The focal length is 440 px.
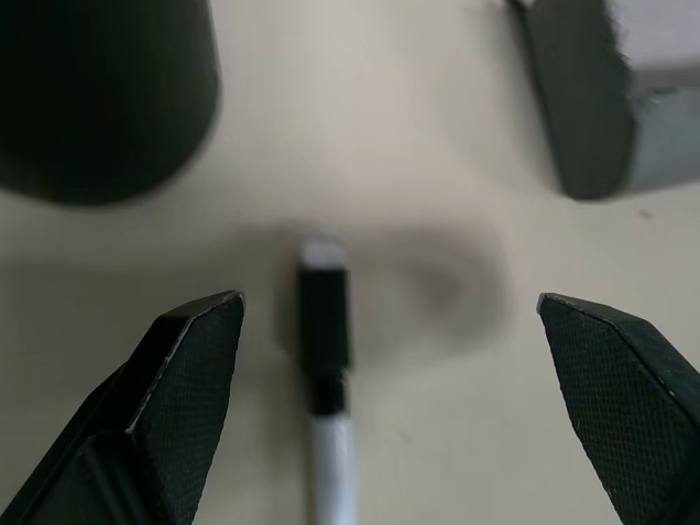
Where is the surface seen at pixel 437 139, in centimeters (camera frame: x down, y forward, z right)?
(-3.4, 12.0, 2.4)

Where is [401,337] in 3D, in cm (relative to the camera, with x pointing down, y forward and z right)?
(1.9, 11.0, 1.3)

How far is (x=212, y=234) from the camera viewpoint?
105 millimetres

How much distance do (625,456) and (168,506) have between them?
0.238ft

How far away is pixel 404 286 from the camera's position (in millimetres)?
112

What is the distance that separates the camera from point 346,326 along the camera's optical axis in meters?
0.10

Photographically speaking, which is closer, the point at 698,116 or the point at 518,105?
the point at 698,116

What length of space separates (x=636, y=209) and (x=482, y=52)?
66 millimetres

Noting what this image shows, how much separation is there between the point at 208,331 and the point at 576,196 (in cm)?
10.7

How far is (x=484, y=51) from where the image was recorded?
0.415ft

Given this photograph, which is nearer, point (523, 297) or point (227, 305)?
point (227, 305)

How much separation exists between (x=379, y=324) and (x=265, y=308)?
0.03 metres

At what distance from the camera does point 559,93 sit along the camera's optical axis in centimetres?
11.4

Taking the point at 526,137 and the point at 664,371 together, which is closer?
the point at 664,371

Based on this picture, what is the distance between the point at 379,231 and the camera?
0.370ft

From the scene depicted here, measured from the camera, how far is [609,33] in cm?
10.0

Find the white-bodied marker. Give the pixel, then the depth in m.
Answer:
(327, 405), 0.100 m

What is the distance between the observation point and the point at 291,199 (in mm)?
110
